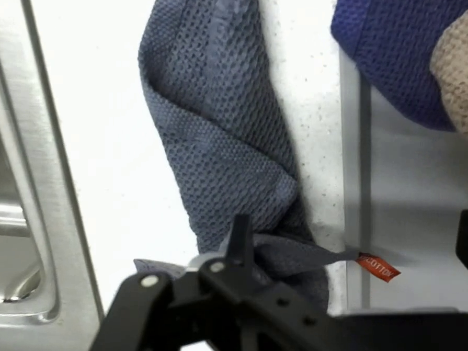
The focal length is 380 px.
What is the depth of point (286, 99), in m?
0.253
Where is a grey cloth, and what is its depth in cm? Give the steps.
Location: (214, 108)
Endpoints: (176, 179), (288, 136)
Size in pixels = √((288 − 176)² + (179 − 136)²) = 120 px
True size ≈ 8.0 cm
Depth = focal length × true size / size in pixels = 380 × 8.0 / 120 = 25.3 cm
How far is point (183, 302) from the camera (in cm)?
10.5
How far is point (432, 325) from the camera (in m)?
0.088
